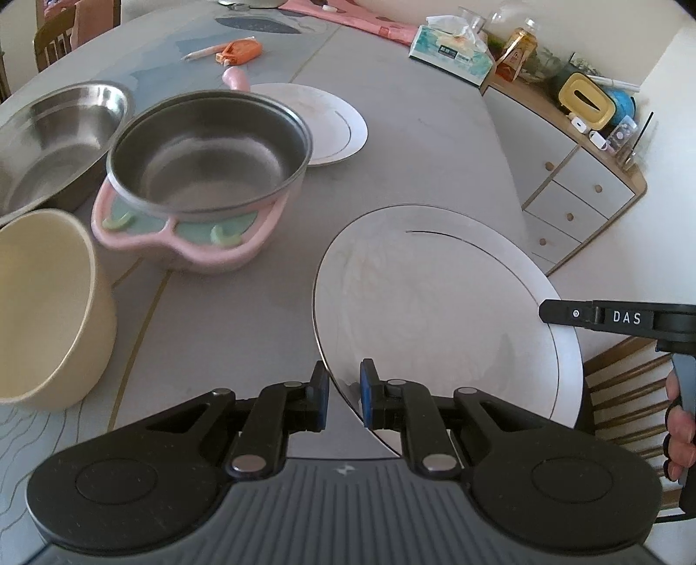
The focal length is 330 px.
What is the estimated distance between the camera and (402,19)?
68.3cm

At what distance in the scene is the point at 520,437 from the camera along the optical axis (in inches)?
2.47

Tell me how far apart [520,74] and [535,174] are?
0.969ft

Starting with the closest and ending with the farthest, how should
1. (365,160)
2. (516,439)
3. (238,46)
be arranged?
1. (516,439)
2. (365,160)
3. (238,46)

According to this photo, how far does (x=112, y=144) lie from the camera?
0.462 feet

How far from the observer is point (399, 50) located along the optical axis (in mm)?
537

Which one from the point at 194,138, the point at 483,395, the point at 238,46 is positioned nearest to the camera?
the point at 483,395

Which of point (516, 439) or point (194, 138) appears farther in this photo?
point (194, 138)

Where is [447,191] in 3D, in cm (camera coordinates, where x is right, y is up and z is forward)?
(10.5, 9.9, 30.8)

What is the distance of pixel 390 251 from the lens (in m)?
0.203

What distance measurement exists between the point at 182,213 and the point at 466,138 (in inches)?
15.37

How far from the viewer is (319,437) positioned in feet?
0.553

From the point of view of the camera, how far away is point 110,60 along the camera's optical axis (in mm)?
306

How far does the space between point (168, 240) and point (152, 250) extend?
18 mm

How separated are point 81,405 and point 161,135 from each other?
0.183 metres

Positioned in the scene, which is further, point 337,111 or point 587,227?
point 587,227

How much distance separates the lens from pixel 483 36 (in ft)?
1.822

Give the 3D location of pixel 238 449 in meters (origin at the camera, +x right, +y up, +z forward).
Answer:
(-0.023, -0.035, 0.062)

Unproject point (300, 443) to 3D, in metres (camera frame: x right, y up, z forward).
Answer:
(-0.024, -0.085, 0.164)

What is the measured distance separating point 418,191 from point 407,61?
1.350 feet

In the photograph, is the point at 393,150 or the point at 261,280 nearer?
the point at 261,280

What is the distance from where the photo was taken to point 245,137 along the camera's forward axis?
0.210 meters

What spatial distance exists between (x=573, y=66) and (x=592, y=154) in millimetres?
284
